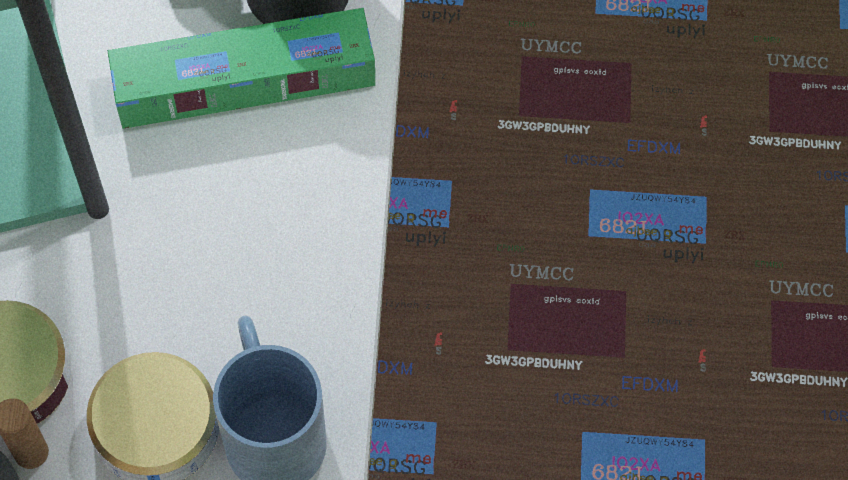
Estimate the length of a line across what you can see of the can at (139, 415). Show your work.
Real size ≈ 8.3 cm
Endpoints: (87, 415), (215, 415)
Size in the image = 215 − 87 = 128 px
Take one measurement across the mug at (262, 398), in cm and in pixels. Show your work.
Real size ≈ 6.8 cm
Endpoints: (214, 403), (321, 393)
Size in the image = √((321 − 214)² + (403 − 393)²) = 107 px
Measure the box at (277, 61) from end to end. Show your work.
Real size ≈ 18.4 cm
Endpoints: (113, 89), (371, 46)
Size in the image = √((371 − 113)² + (89 − 46)²) = 262 px
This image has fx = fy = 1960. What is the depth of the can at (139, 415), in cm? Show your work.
Distance from the camera = focal length × real size ÷ size in the image = 1960 × 8.3 ÷ 128 = 127.1 cm
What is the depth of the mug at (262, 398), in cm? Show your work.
Distance from the camera = focal length × real size ÷ size in the image = 1960 × 6.8 ÷ 107 = 124.6 cm
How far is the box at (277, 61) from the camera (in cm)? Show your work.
Distance from the camera = focal length × real size ÷ size in the image = 1960 × 18.4 ÷ 262 = 137.6 cm
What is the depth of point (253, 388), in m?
1.294
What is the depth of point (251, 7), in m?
1.440
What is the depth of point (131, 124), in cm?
140.2
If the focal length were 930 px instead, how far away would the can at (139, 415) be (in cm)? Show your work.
Distance from the camera = focal length × real size ÷ size in the image = 930 × 8.3 ÷ 128 = 60.3 cm
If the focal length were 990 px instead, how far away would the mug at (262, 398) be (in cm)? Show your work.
Distance from the camera = focal length × real size ÷ size in the image = 990 × 6.8 ÷ 107 = 62.9 cm
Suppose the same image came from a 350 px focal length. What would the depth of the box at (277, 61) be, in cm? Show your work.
Distance from the camera = focal length × real size ÷ size in the image = 350 × 18.4 ÷ 262 = 24.6 cm
